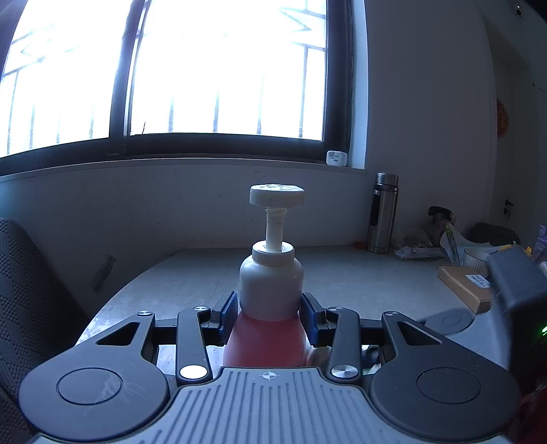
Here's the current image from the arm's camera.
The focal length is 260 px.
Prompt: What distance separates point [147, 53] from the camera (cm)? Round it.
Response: ~79 cm

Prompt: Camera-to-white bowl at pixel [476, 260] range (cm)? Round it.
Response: ~69 cm

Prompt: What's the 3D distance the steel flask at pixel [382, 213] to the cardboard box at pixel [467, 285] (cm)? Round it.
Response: ~44 cm

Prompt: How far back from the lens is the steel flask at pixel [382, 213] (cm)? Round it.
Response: ~91 cm

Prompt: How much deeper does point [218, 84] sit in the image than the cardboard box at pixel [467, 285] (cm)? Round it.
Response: ~36 cm

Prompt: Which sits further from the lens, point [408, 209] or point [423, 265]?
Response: point [408, 209]

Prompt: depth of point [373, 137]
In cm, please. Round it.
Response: ~91 cm

